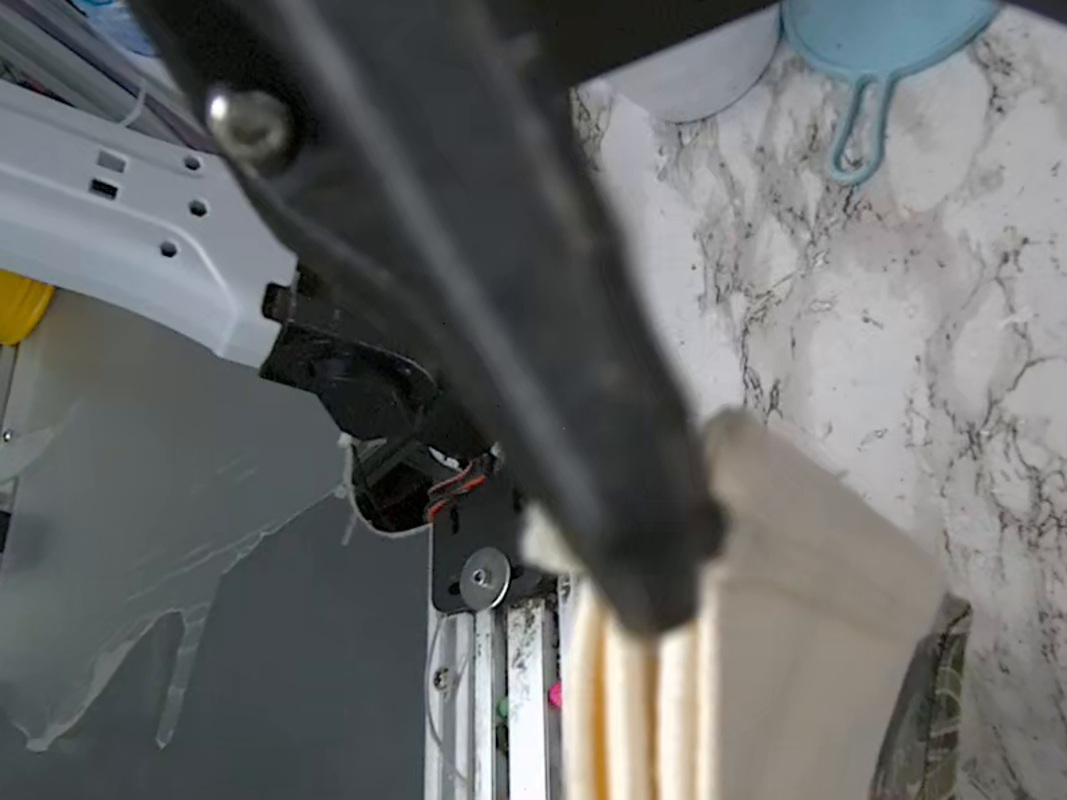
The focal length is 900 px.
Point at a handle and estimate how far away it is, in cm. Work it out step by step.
Pixel: (845, 168)
Opposite edges: (846, 185), (878, 74)
Span in the image = √((878 − 846)² + (185 − 74)²) = 116 px
Physical span ≈ 5.6 cm
Depth = focal length × physical span ÷ span in the image = 900 × 5.6 ÷ 116 = 43.4 cm
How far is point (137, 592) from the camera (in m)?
0.591
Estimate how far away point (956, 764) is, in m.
0.334
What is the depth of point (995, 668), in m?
0.338
